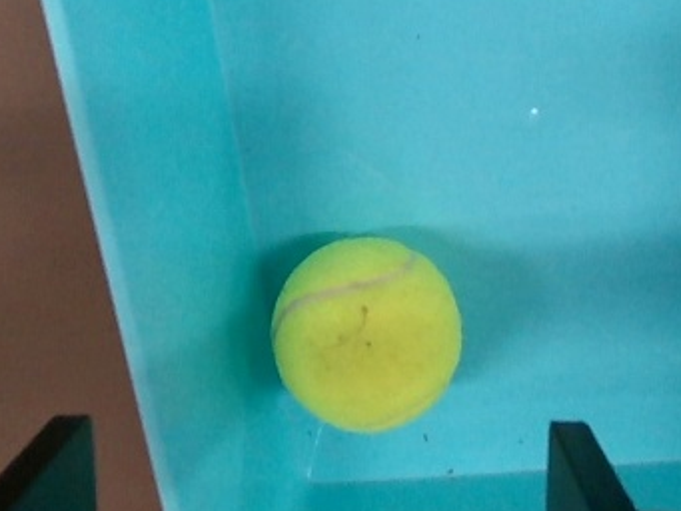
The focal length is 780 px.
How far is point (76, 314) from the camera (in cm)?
31.1
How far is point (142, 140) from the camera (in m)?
0.22
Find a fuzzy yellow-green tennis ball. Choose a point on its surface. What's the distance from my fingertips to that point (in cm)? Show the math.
Where the fingertips would meet: pixel (327, 438), depth ≈ 16.4 cm
Fuzzy yellow-green tennis ball: pixel (366, 322), depth ≈ 24.3 cm
Forward = object depth - fingertip depth = 24.3 - 16.4 = 7.9 cm
Right of the fingertips ≈ 0.7 cm
Down from the fingertips ≈ -0.8 cm
Total distance = √(forward² + right² + down²) = √(7.9² + 0.7² + (-0.8)²) = 8.0 cm
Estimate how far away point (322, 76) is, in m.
0.28
